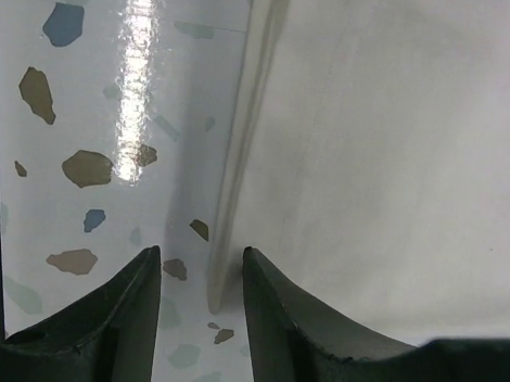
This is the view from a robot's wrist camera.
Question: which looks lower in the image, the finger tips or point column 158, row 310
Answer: Point column 158, row 310

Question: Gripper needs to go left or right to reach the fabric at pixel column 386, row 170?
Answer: Right

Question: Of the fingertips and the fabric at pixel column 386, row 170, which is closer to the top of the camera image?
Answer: The fabric at pixel column 386, row 170

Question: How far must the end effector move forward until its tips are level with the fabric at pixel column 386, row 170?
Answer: Around 1 in

